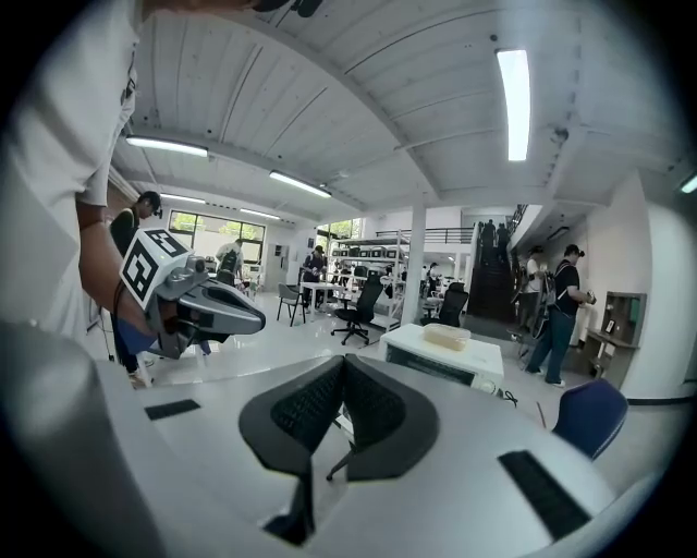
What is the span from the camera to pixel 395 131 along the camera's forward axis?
1552mm

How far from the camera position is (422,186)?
2995mm

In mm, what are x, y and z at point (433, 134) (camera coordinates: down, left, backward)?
(-1812, -1093, -1555)

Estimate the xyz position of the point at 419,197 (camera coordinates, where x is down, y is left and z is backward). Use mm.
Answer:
(-1738, -1576, -3235)

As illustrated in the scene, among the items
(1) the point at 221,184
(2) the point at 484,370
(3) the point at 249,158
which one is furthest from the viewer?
(1) the point at 221,184

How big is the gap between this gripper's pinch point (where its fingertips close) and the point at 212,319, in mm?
167

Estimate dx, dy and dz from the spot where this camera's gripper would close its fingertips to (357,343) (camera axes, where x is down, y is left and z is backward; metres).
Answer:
(1.093, -0.173, -2.579)

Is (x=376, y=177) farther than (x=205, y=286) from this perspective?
Yes

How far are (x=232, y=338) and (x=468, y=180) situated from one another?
4859 mm

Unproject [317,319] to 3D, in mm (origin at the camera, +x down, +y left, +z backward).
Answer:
(982, 698, -3639)

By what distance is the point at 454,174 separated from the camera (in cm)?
228.1

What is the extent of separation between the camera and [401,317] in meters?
3.597

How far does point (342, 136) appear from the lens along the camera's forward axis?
1877 millimetres

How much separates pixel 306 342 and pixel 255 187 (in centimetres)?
378.1

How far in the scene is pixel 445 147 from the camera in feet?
5.662

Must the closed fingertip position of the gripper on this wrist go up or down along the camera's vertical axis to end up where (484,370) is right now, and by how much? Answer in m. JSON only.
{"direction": "down", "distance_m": 0.219}

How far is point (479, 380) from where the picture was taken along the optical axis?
0.360 m

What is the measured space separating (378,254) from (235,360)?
3165mm

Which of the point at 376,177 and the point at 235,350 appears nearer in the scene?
the point at 235,350

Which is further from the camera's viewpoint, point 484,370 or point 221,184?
point 221,184

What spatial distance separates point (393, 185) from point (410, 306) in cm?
259.6

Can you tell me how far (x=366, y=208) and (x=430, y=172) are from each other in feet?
6.840

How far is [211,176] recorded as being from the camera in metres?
2.664

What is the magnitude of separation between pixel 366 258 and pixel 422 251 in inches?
47.95

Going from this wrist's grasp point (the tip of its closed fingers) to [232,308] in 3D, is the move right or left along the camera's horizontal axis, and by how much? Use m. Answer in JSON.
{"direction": "left", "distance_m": 0.137}

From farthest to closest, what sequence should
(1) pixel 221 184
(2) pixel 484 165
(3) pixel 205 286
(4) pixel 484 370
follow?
(1) pixel 221 184 → (2) pixel 484 165 → (4) pixel 484 370 → (3) pixel 205 286

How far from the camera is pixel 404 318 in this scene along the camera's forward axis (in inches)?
133.90
